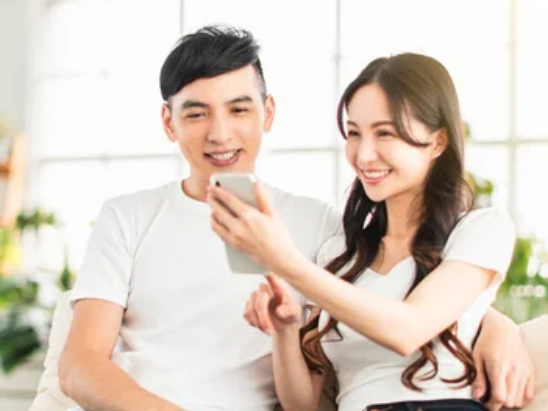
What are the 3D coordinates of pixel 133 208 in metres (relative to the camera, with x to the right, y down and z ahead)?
(-0.29, 0.01, 1.98)

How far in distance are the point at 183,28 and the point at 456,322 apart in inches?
178

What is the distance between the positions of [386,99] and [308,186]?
12.8ft

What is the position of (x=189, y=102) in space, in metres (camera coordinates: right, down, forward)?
(-0.17, -0.20, 1.91)

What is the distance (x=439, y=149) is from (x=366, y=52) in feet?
12.6

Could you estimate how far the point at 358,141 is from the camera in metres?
1.77

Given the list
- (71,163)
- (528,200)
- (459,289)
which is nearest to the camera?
(459,289)

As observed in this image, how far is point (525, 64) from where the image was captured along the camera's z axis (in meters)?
5.25

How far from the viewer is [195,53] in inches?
75.2

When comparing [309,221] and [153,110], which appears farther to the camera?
[153,110]

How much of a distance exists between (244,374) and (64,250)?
12.8 feet

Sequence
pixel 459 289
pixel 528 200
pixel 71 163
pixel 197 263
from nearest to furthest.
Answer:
pixel 459 289 → pixel 197 263 → pixel 528 200 → pixel 71 163

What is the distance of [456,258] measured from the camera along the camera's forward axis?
1619 mm

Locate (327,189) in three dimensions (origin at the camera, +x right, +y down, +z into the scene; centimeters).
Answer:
(31, -9, 556)

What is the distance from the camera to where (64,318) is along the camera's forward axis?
2.12m

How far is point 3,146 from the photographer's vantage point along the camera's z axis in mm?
5854

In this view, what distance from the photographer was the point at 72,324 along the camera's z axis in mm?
1857

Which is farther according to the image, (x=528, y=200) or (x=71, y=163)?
(x=71, y=163)

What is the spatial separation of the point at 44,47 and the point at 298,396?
4912 millimetres

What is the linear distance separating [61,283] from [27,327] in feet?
0.99

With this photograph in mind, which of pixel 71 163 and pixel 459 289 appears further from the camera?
pixel 71 163

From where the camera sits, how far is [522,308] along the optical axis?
456 centimetres

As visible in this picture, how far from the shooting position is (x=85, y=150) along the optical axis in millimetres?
6097
